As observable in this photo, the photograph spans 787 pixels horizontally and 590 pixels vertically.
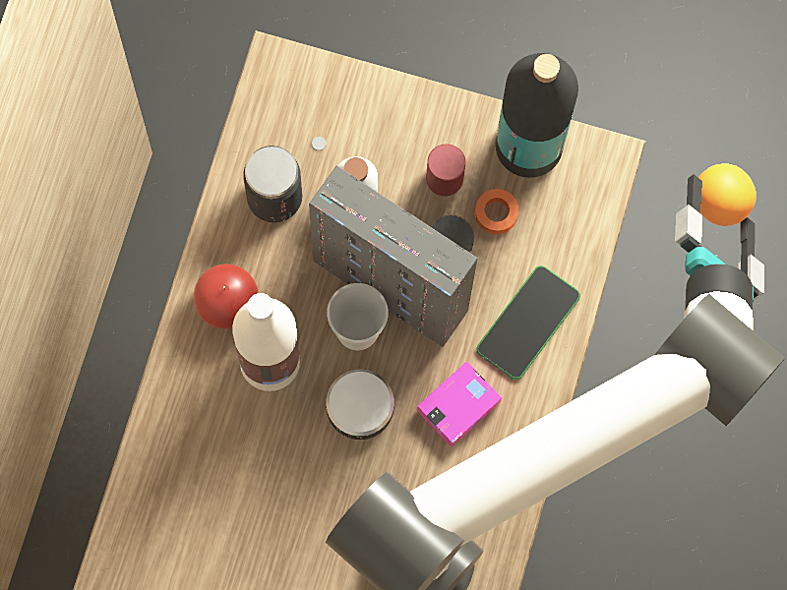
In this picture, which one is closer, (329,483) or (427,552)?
(427,552)

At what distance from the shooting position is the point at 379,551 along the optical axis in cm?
252.9

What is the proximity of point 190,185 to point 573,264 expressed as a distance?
100.2 centimetres

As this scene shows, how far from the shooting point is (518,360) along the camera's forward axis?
3118 mm

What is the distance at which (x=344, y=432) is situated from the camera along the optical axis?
10.071 ft

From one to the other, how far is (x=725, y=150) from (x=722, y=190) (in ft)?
3.846

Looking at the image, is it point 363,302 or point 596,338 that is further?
point 596,338

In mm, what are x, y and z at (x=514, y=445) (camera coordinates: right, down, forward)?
(127, 159, 2588)

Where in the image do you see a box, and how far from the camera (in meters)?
[392, 255], 2.880 meters

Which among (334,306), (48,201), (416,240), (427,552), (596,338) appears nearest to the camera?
(427,552)

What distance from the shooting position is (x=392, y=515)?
2532 millimetres

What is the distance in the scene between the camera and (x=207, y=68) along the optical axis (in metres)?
4.027

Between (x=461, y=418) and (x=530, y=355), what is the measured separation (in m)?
0.125

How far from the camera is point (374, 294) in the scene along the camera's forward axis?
305.9cm

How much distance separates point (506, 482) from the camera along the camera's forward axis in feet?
8.425

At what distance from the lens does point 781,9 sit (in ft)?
13.336

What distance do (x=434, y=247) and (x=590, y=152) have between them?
396mm

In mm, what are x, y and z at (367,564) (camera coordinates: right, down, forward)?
(-27, 279, 2541)
